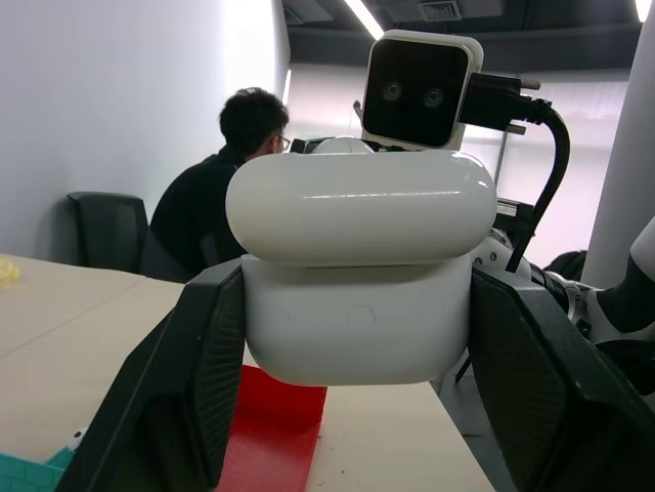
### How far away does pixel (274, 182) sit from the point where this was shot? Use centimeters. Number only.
7.7

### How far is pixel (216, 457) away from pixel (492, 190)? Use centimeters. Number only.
7.1

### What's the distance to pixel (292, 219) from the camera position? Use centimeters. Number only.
7.6

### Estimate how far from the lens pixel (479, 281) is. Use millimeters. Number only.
88

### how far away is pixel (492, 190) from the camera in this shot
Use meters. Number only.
0.079

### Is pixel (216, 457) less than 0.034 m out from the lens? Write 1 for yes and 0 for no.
0

